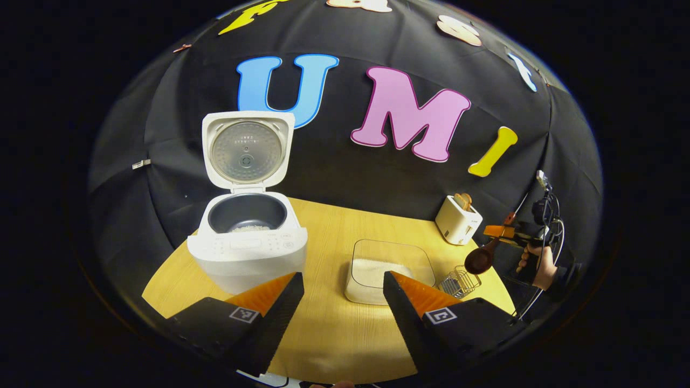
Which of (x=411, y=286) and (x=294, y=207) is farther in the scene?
(x=294, y=207)

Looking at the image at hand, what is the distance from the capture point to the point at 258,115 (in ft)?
1.073

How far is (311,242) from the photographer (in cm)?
52.5

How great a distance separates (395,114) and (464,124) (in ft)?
0.824

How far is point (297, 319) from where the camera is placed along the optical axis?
27.2cm

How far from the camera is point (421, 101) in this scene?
0.401 meters

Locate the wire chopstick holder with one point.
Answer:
[459, 281]

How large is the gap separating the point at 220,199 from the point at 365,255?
43.6cm

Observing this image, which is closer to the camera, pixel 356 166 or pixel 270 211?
pixel 270 211

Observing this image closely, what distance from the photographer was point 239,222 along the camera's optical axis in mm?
441

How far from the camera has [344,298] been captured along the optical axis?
13.80 inches

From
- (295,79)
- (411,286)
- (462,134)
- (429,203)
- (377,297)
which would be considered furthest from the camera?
(429,203)

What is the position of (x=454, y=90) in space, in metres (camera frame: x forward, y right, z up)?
(0.355, 0.342, 0.383)

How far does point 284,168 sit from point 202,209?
57.8 centimetres

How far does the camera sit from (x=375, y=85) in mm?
384

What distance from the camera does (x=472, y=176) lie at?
565 millimetres

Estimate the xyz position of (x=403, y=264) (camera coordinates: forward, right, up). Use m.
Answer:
(0.455, 0.173, -0.222)

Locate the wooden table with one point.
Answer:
[329,334]

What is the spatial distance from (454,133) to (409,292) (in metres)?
0.581
